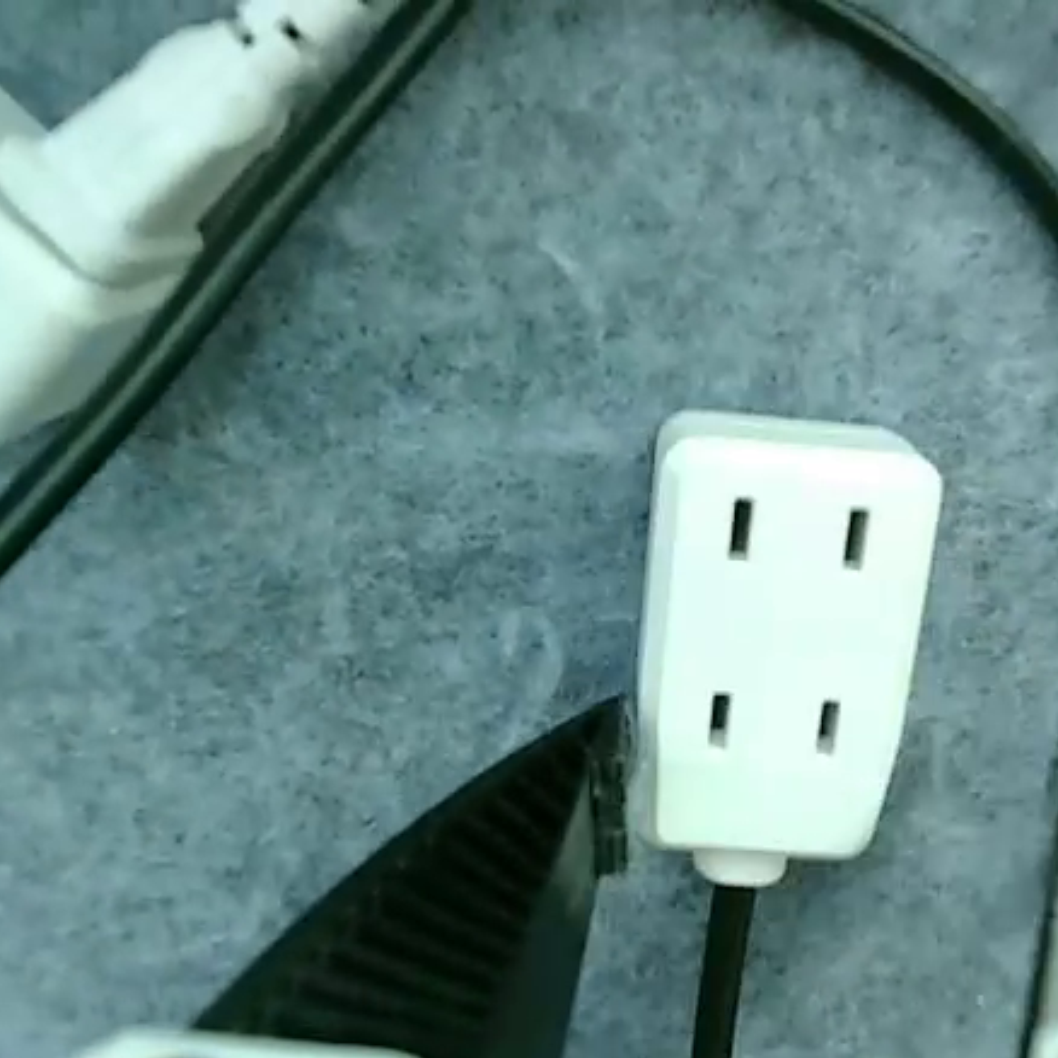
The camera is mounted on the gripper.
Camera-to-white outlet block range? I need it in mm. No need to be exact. 114
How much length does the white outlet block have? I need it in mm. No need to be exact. 52
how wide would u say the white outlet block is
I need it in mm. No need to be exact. 29
